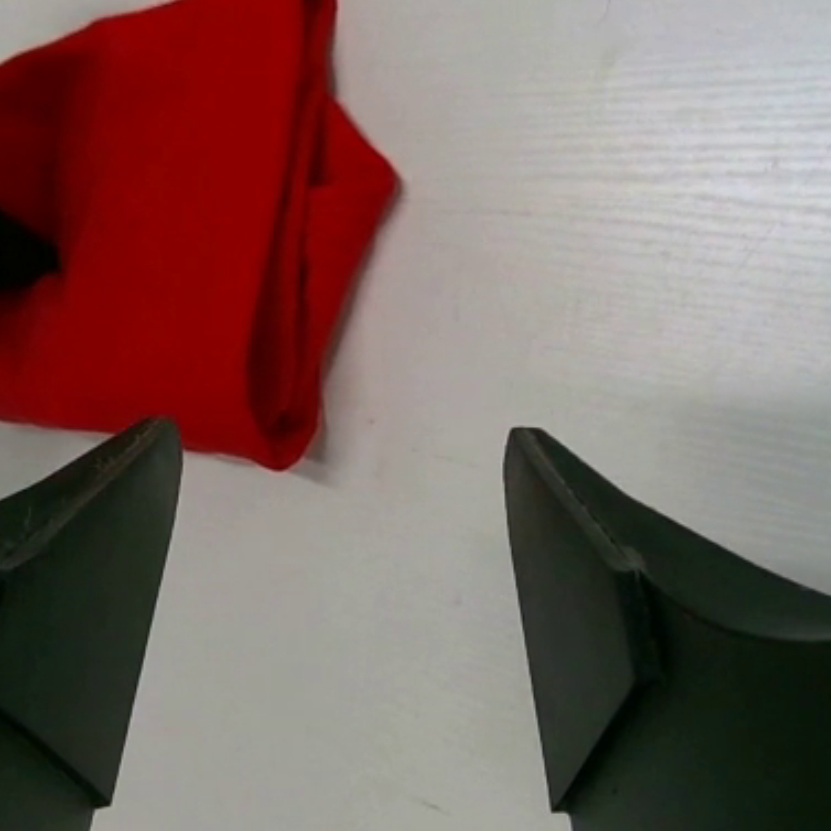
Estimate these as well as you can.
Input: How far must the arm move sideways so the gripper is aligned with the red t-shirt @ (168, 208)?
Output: 8.8 cm left
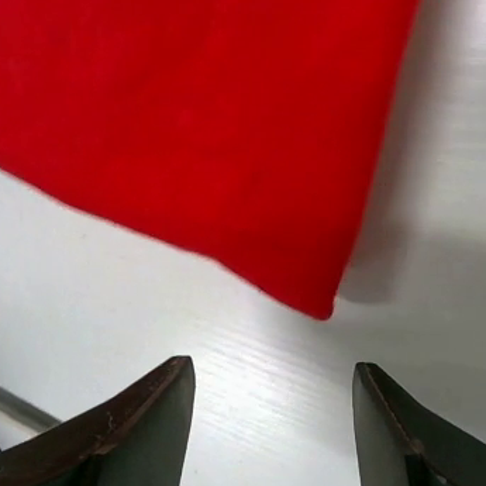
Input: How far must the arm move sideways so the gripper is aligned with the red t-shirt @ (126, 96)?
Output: 4.0 cm left
